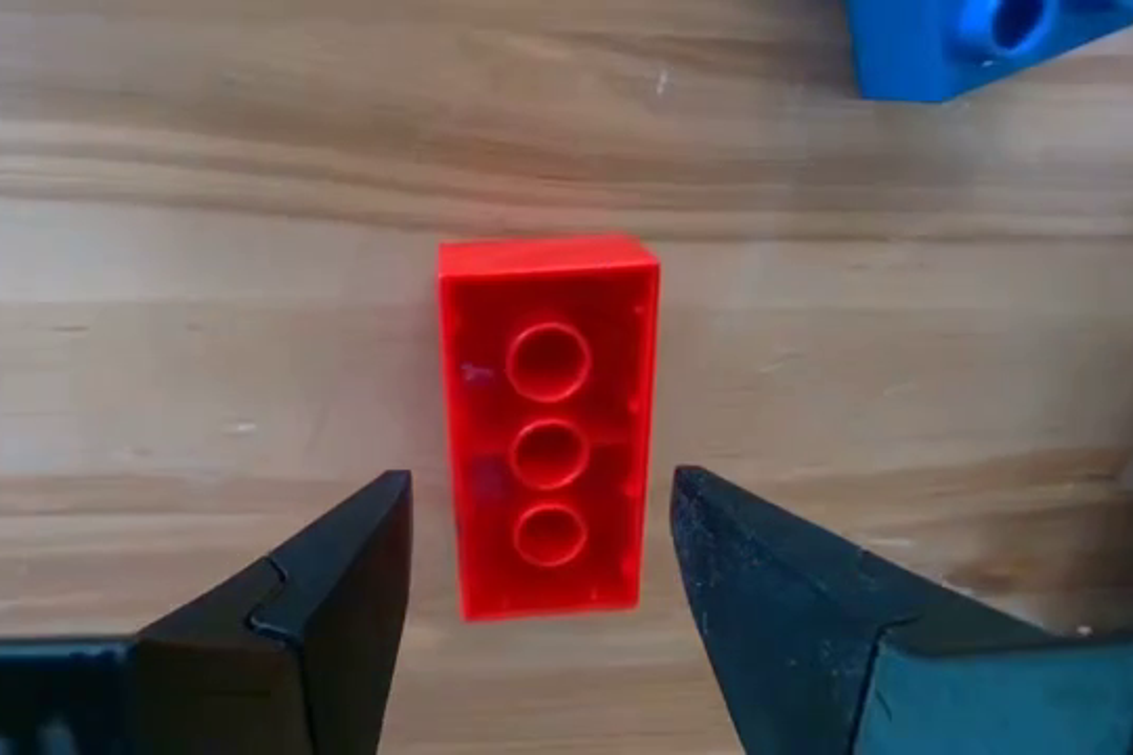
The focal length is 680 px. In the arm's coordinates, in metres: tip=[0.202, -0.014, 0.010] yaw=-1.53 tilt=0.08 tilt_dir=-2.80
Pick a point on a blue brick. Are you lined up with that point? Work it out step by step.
Blue brick: pixel (987, 42)
Where the gripper would land: (551, 491)
Error right in the image: about 0.056 m
Error up in the image: about 0.066 m
Image right, in the arm's axes = (cos(yaw), sin(yaw)) = (cos(-1.53), sin(-1.53)) = (0.041, -0.999)
Image up, in the arm's axes = (-sin(yaw), cos(yaw)) = (0.999, 0.041)
Move = error right * image right + error up * image up = 0.056 * (0.041, -0.999) + 0.066 * (0.999, 0.041) = (0.068, -0.053) m
New position = tip + move = (0.202, -0.014) + (0.068, -0.053) = (0.270, -0.067) m
Distance to move = sqrt(0.068^2 + (-0.053)^2) = 0.086 m
Lined up (within 0.02 m)? 0.086 >= 0.02, so no
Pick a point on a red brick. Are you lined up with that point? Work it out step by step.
Red brick: pixel (548, 420)
Where the gripper would land: (551, 491)
Error right in the image: about -0.002 m
Error up in the image: about 0.012 m
Image right, in the arm's axes = (cos(yaw), sin(yaw)) = (cos(-1.53), sin(-1.53)) = (0.041, -0.999)
Image up, in the arm's axes = (-sin(yaw), cos(yaw)) = (0.999, 0.041)
Move = error right * image right + error up * image up = -0.002 * (0.041, -0.999) + 0.012 * (0.999, 0.041) = (0.012, 0.002) m
New position = tip + move = (0.202, -0.014) + (0.012, 0.002) = (0.214, -0.012) m
Distance to move = sqrt(0.012^2 + 0.002^2) = 0.012 m
Lined up (within 0.02 m)? 0.012 < 0.02, so yes
